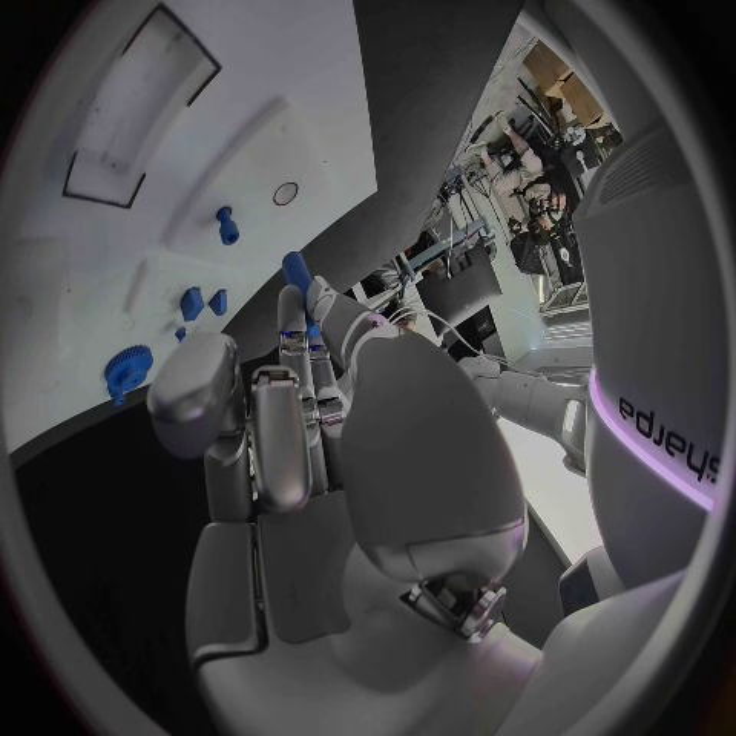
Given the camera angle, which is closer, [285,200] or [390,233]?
[285,200]

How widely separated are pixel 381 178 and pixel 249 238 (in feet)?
0.54

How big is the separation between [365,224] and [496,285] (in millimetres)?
1365

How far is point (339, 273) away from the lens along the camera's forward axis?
1.447 feet

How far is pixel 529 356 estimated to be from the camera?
2577 mm

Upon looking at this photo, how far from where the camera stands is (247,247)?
0.17m

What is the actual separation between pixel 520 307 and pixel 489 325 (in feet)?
1.94

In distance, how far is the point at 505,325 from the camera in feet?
8.48

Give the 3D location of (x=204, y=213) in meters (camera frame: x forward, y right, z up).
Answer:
(0.099, -0.105, 0.082)

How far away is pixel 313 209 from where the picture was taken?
182mm

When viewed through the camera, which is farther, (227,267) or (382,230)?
(382,230)

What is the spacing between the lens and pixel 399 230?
1.324ft

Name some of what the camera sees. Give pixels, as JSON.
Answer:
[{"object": "gear", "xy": [126, 370]}]

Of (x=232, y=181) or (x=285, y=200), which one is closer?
(x=232, y=181)

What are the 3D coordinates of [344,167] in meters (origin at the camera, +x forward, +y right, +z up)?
(0.154, -0.016, 0.145)

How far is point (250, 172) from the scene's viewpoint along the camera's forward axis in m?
0.10

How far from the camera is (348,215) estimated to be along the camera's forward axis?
9.99 inches

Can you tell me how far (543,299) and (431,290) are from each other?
2492mm
